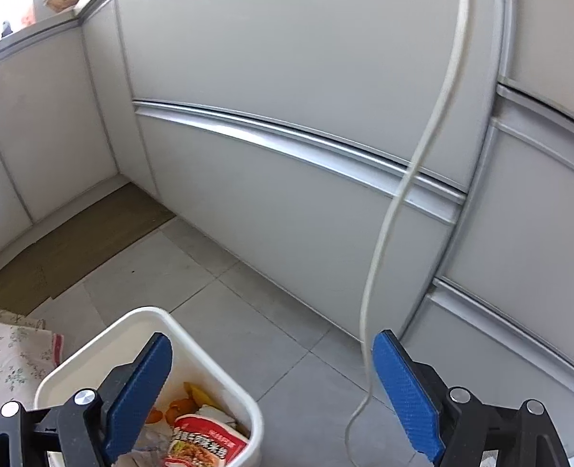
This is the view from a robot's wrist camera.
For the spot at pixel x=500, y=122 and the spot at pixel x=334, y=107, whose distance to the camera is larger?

spot at pixel x=334, y=107

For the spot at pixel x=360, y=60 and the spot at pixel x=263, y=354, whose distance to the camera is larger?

spot at pixel x=263, y=354

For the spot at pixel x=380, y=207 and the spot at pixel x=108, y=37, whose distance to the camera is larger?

spot at pixel x=108, y=37

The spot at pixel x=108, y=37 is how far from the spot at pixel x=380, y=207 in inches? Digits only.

30.5

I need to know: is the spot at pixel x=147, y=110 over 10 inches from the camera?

Yes.

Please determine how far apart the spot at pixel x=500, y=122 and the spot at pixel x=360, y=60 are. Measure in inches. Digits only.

5.4

